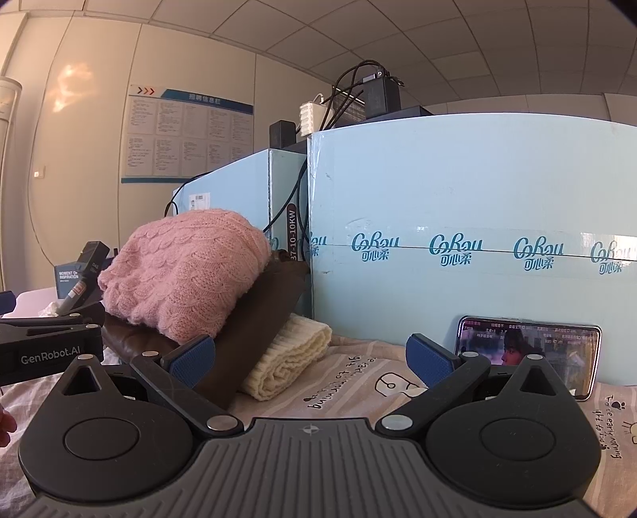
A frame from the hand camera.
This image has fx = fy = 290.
depth of the printed cloth at (357, 383)
I need it in millimetres.
Answer: 246 mm.
Find the folded cream knit and give the pixel.
Answer: (290, 362)
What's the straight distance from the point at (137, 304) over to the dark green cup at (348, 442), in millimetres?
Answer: Not in frame.
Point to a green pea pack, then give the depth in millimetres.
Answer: Not in view.
